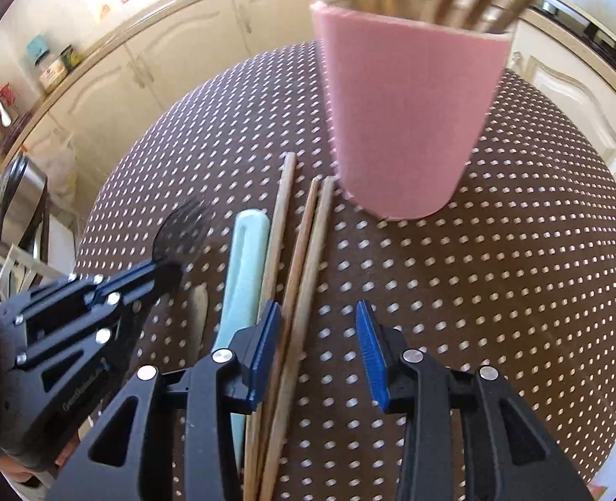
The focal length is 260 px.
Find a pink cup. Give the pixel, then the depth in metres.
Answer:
[404, 109], 0.089 metres

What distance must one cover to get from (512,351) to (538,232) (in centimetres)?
9.0

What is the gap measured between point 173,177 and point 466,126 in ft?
0.743

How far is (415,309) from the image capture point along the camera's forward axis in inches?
5.33

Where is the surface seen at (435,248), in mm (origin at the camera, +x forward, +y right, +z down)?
(147, 78, -1)

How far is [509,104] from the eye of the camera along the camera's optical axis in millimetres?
187

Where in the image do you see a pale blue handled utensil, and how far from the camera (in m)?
[244,270], 0.151 m

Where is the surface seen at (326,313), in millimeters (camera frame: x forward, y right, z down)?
(143, 10, 35)

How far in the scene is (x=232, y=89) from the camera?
0.250 m

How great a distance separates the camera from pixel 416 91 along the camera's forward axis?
0.260 feet

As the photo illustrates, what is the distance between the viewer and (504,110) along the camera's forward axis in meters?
0.184

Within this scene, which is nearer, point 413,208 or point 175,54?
point 413,208

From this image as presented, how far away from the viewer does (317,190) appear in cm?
17.3

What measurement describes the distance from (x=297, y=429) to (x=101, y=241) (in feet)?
0.779

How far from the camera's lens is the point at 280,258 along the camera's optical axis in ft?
0.525

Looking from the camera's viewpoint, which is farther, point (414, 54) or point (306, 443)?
point (306, 443)

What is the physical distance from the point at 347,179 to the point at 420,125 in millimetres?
67

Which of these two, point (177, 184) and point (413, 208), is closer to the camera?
point (413, 208)

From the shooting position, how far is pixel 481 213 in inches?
5.87
